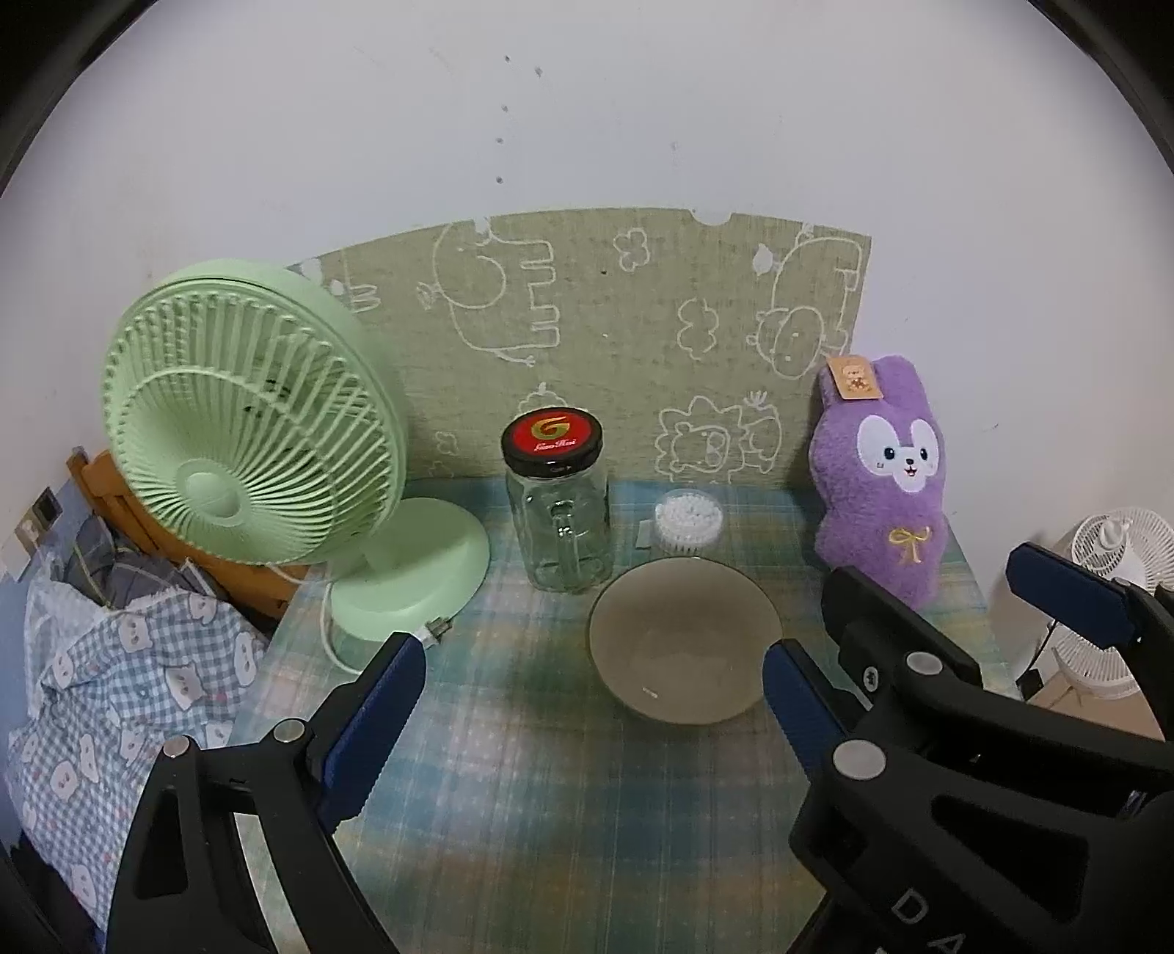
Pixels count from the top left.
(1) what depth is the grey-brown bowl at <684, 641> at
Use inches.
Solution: It's about 12.1 in away.
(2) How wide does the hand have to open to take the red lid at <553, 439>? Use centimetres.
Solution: Close to 6.9 cm.
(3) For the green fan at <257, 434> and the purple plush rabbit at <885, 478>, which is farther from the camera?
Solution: The purple plush rabbit is the farther one.
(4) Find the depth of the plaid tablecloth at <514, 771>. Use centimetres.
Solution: It's roughly 27.1 cm from the lens.
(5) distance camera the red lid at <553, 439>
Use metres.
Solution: 0.307 m from the camera.
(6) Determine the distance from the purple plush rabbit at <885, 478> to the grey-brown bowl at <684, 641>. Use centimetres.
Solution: I get 20.5 cm.
